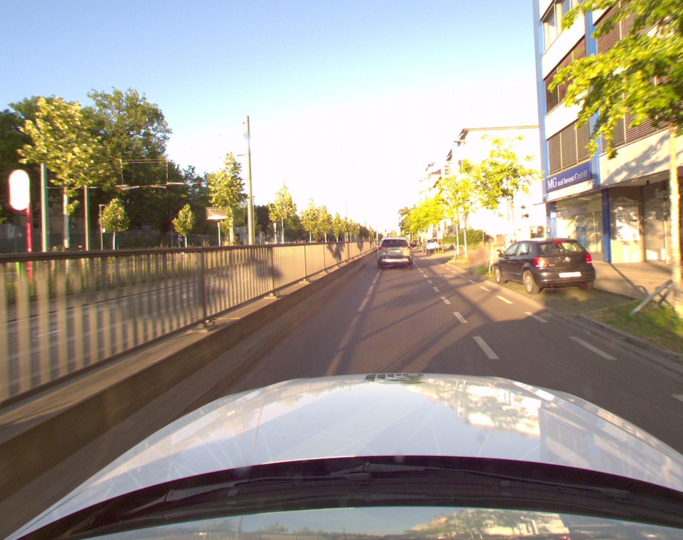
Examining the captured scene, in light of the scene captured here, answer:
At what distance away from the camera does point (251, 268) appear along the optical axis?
6135 mm

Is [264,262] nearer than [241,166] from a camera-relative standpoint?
Yes

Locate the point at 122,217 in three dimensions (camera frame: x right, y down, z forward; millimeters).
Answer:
(-18202, -4472, 32691)

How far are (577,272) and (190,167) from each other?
2761 inches

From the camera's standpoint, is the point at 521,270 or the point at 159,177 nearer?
the point at 521,270

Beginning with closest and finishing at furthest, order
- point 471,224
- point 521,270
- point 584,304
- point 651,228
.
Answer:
point 584,304 < point 521,270 < point 651,228 < point 471,224

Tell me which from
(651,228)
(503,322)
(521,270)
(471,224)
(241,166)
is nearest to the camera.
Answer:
(503,322)

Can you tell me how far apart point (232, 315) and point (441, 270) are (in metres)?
12.7

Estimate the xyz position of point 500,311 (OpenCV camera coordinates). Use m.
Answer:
(3.30, 0.85, 7.21)

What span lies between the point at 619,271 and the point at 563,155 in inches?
320

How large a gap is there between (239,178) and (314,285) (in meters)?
14.3

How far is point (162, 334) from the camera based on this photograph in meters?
3.92

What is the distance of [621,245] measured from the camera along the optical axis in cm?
1319

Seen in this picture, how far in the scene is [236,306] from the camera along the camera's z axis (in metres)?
5.56

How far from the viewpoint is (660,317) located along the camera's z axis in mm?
4923

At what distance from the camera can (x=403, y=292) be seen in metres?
10.2

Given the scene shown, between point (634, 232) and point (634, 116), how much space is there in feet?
40.1

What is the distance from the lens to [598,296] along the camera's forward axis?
7895 millimetres

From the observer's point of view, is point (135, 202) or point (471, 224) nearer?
point (471, 224)

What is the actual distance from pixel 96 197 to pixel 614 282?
5722 cm

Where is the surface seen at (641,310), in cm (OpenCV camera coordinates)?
(515, 70, 565)

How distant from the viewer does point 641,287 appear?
7.90m

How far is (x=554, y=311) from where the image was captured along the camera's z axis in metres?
6.90
